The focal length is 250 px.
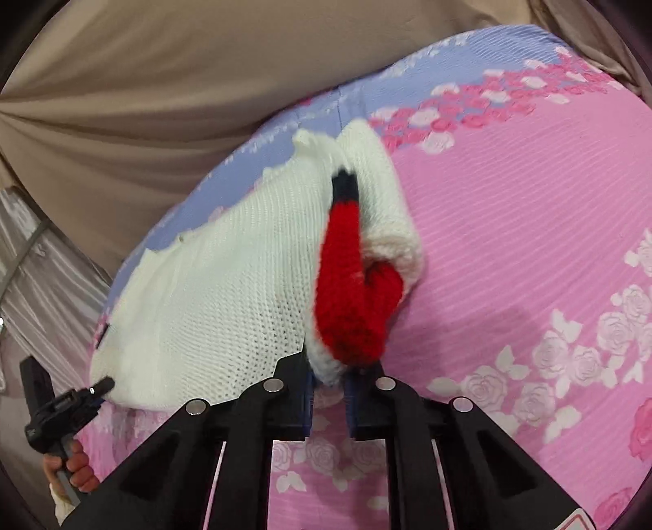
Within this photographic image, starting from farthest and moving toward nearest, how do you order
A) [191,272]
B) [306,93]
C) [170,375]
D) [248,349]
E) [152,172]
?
1. [152,172]
2. [306,93]
3. [191,272]
4. [170,375]
5. [248,349]

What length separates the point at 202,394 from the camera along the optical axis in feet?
0.483

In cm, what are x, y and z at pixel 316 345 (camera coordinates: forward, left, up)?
(8.7, 0.4, -2.5)

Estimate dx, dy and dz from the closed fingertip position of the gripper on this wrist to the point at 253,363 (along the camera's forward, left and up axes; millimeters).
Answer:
(11, 46, -15)

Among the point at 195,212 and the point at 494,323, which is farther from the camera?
the point at 195,212

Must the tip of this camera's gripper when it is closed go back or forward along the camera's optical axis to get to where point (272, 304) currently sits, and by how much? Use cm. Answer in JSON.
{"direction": "forward", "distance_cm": 2.7}

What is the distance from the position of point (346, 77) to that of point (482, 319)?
19.96 inches

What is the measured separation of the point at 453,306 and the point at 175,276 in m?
0.288

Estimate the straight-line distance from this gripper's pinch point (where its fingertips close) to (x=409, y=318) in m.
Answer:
0.050

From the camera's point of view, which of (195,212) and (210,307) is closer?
(210,307)

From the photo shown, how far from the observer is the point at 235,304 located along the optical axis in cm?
17.5

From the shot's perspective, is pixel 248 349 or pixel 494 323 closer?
pixel 494 323

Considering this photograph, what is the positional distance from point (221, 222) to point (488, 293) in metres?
0.264

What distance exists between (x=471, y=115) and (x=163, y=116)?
582 mm

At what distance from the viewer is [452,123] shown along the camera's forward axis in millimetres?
211

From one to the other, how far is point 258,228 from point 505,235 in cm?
19.5

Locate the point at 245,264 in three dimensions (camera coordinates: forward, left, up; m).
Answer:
(0.194, 0.066, 0.009)

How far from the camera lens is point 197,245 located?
0.879 feet

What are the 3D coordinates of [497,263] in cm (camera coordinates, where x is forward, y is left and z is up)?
(13.0, -10.2, 0.7)

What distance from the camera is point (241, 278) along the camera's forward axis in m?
0.187

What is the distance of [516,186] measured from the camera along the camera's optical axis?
0.475ft

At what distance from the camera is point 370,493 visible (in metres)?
0.093

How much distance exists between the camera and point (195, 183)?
618 millimetres

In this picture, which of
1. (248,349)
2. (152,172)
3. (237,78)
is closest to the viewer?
(248,349)

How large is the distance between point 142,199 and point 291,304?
2.430 feet

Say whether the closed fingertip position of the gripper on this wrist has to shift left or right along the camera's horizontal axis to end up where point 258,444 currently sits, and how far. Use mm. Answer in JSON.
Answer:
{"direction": "left", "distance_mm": 19}

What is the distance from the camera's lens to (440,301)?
0.139 m
